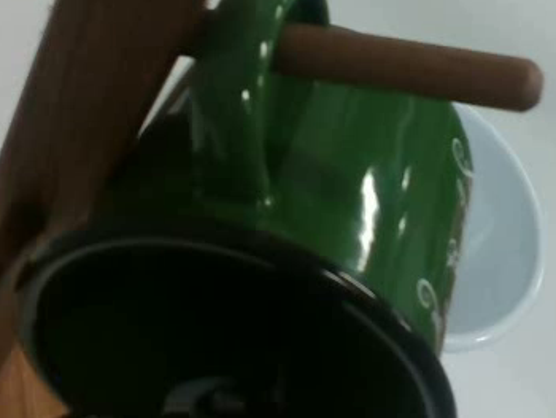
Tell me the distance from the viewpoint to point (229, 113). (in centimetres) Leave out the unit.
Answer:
16.1
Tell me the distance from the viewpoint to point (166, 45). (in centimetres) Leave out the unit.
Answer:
17.4
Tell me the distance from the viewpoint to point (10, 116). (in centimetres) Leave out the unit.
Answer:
46.0
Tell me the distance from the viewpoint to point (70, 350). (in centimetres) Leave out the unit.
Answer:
20.2
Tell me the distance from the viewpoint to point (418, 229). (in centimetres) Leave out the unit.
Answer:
18.8
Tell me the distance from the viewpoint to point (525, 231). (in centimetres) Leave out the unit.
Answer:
45.9
